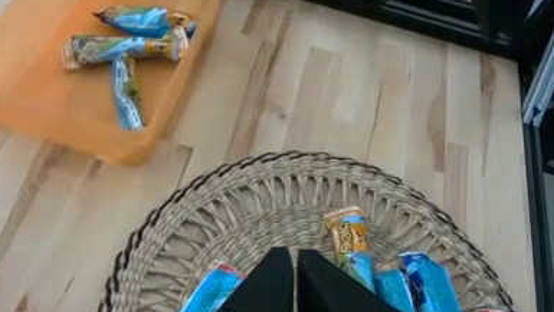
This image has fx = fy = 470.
Q: If I'm looking through this camera, how far away is the point at column 15, row 291, in cm? No need to be exact. Write numbers in words.
A: Thirty-six centimetres
Q: If I'm looking through this camera, how far away is the point at column 148, row 68, in cm? No need to be exact. Write numbers in words.
A: Fifty-two centimetres
Q: If I'm looking through this camera, how far away is the point at column 192, row 291, in cm? No need to be exact. Write numbers in words.
A: Thirty-nine centimetres
Q: If I'm looking through this camera, how far away is the point at column 253, row 63, in cm? No need to be exact. Write numbers in words.
A: Fifty-five centimetres
Q: If I'm looking through this camera, how far away is the point at column 189, row 114, in cm? No need to be exact. Write numbers in words.
A: Fifty centimetres
Q: If I'm looking through this camera, how far away is the point at column 89, row 111, in cm? No need to be exact. Write numbers in words.
A: Forty-seven centimetres
